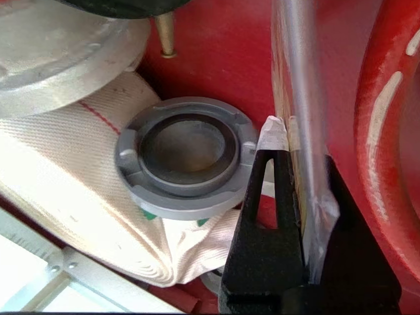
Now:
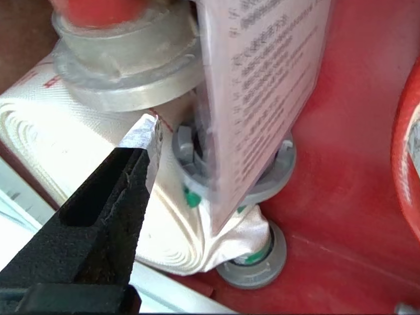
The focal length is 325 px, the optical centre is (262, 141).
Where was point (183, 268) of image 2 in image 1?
[160, 280]
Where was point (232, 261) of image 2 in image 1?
[215, 271]
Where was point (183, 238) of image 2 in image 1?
[146, 252]
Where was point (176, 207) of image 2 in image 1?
[129, 220]
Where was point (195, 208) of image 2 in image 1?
[156, 219]
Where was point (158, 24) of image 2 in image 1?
[41, 5]
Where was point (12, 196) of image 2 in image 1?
out of view
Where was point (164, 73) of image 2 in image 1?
[59, 67]
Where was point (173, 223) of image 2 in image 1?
[130, 237]
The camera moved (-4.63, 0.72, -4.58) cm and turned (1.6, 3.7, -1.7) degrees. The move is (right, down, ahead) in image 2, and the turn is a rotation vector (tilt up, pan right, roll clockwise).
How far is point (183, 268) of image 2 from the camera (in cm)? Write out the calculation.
Same point in image 1: (160, 280)
Lens distortion: small
With the camera's turn undone = (160, 280) rotated by (-1.6, -3.7, 1.7) degrees = (131, 291)
Disparity in x = 131 − 183 = -52 px
Pixels from centre = 131 − 262 = -131 px
Depth = (focal length × move right − pixels from centre × move ahead) / disparity = (325 × (-4.63) − (-131) × (-4.58)) / (-52) = (-1504.75 − 599.98) / (-52) = -2104.73 / (-52) = 40.5 cm
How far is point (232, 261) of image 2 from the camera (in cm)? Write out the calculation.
Same point in image 1: (215, 271)
Lens distortion: small
With the camera's turn undone = (215, 271) rotated by (-1.6, -3.7, 1.7) degrees = (189, 281)
Disparity in x = 189 − 232 = -43 px
Pixels from centre = 189 − 262 = -73 px
Depth = (focal length × move right − pixels from centre × move ahead) / disparity = (325 × (-4.63) − (-73) × (-4.58)) / (-43) = (-1504.75 − 334.34) / (-43) = -1839.09 / (-43) = 42.8 cm
